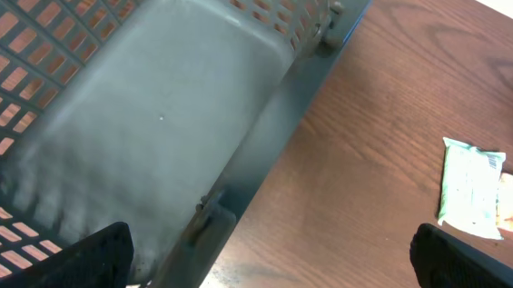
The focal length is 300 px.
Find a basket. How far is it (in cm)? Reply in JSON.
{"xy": [121, 156], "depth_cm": 38.7}
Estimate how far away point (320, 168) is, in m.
0.411
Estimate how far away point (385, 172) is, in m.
0.417
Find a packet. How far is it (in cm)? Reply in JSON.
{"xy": [472, 167], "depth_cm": 42.5}
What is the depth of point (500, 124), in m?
0.448
